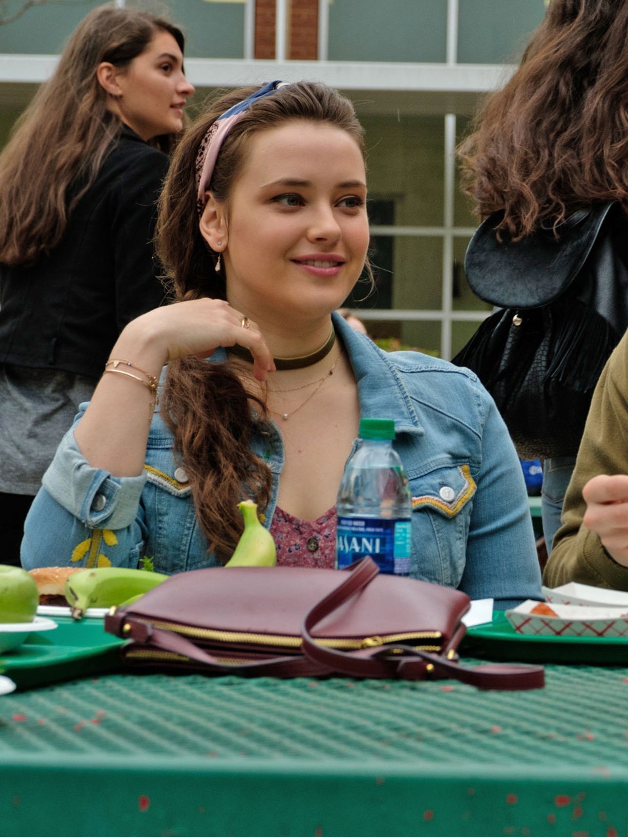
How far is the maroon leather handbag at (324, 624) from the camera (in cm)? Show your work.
Edges: (123, 646), (542, 668)
Physical span ≈ 34.7 cm
Apparent span = √((542 − 123)² + (668 − 646)²) = 420 px
Focal length ≈ 2730 px
Depth = focal length × physical span ÷ apparent span = 2730 × 34.7 ÷ 420 = 225.6 cm
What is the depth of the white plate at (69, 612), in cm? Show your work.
Edges: (36, 610), (108, 613)
Physical span ≈ 6.7 cm
Apparent span = √((108 − 36)² + (613 − 610)²) = 72 px
Depth = focal length × physical span ÷ apparent span = 2730 × 6.7 ÷ 72 = 254.0 cm
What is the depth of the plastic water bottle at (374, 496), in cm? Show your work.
Edges: (383, 418), (380, 571)
Physical span ≈ 14.3 cm
Apparent span = √((383 − 380)² + (571 − 418)²) = 153 px
Depth = focal length × physical span ÷ apparent span = 2730 × 14.3 ÷ 153 = 255.2 cm
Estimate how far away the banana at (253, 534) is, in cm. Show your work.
Edges: (250, 499), (250, 566)
Physical span ≈ 6.3 cm
Apparent span = 566 − 499 = 67 px
Depth = focal length × physical span ÷ apparent span = 2730 × 6.3 ÷ 67 = 256.7 cm
